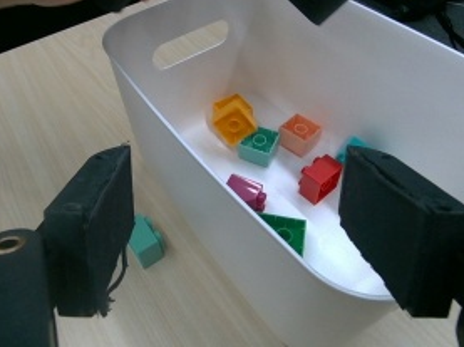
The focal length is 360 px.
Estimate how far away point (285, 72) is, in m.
0.370
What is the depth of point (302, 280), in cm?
15.8
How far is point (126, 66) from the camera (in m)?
0.304
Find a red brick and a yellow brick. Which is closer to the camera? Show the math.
Red brick: pixel (319, 176), depth ≈ 30.8 cm
Yellow brick: pixel (233, 118), depth ≈ 37.2 cm
Depths: 30.8 < 37.2
Closer to the camera: red brick
